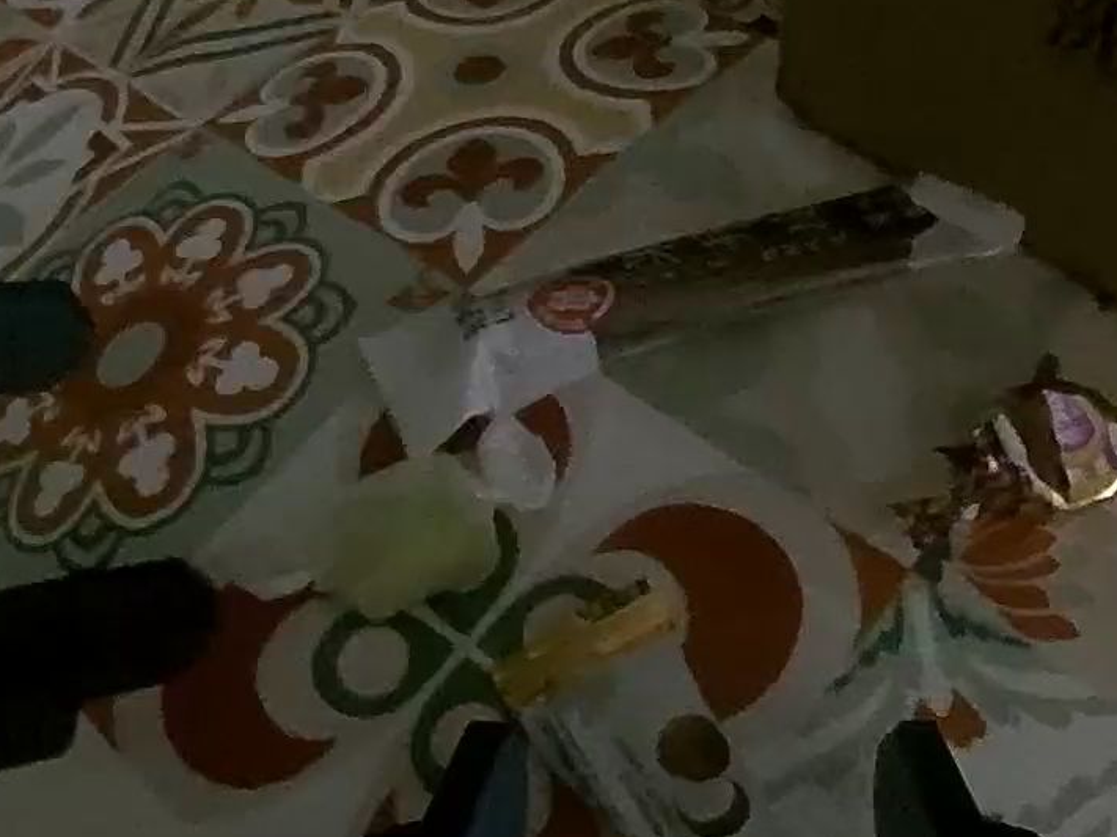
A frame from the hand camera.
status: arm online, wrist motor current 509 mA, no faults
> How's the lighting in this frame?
It's very dim, so the whole scene looks dark.
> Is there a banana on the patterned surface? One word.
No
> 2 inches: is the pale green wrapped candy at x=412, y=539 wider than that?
no
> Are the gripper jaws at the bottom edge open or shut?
They're open, with a wide gap between them.
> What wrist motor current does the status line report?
The wrist motor current is 509 mA.
